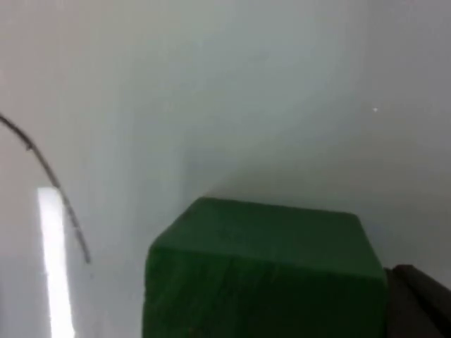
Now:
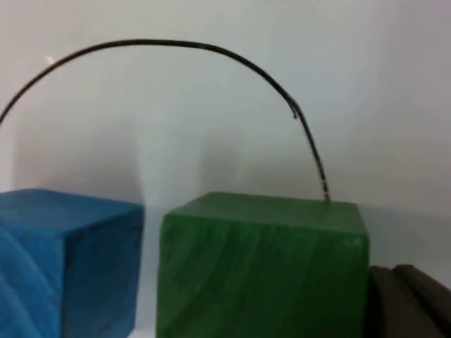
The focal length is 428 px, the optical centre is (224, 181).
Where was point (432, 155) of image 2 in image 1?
[155, 169]
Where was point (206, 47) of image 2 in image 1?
out of view
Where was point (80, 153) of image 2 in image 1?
out of view
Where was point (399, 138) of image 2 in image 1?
[125, 156]
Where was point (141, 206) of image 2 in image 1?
out of view
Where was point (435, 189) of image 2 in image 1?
[164, 200]
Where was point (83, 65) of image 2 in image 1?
out of view
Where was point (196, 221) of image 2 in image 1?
moved
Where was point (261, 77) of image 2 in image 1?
out of view
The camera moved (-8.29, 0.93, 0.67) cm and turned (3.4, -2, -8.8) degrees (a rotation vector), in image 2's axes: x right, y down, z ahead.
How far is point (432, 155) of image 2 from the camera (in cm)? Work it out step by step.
Match in image 1: (155, 169)
Lens distortion: small
With the camera's turn undone = (155, 169) rotated by (-3.4, 2, 8.8) degrees = (171, 185)
Disparity in x = 171 - 432 = -261 px
Pixels from centre = 171 - 224 = -53 px
Depth = (focal length * move right - pixels from centre * move ahead) / disparity = (428 * (-8.29) - (-53) * 0.67) / (-261) = (-3548.12 - (-35.51)) / (-261) = -3512.61 / (-261) = 13.5 cm
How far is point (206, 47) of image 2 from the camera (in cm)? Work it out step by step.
Match in image 1: out of view, so can't triangulate
Estimated depth ~ 15.0 cm
